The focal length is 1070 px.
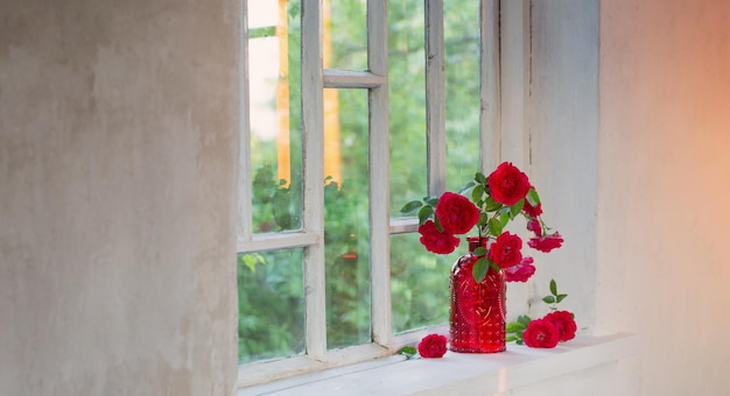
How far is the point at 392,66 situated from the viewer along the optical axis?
2.42 m

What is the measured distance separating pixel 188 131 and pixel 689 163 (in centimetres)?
173

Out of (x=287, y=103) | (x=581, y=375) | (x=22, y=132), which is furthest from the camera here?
(x=581, y=375)

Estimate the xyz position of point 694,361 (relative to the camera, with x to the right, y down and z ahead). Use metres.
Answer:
(0.92, 0.46, 2.98)

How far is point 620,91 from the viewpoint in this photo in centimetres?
266

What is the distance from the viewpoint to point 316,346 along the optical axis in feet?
7.30

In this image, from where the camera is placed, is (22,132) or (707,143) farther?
(707,143)

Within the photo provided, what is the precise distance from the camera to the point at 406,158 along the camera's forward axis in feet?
8.11

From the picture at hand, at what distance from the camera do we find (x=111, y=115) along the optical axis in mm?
1525

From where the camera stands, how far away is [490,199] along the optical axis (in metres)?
2.40

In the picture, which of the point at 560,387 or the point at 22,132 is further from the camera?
the point at 560,387

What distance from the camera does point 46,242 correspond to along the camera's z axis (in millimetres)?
1459

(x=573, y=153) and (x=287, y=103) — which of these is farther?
(x=573, y=153)

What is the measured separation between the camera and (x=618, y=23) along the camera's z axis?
2.65m

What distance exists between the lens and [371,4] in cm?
236

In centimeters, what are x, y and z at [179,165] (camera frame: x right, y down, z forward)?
(-28, -5, 163)

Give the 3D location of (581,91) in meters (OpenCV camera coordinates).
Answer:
(0.53, -0.26, 2.63)

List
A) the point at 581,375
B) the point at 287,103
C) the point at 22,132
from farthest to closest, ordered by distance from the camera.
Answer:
1. the point at 581,375
2. the point at 287,103
3. the point at 22,132

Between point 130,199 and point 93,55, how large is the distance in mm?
215

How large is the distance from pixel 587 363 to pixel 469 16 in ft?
2.92

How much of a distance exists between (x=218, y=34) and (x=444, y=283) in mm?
1094

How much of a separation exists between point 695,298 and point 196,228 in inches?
70.5

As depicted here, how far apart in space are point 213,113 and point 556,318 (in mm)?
1168
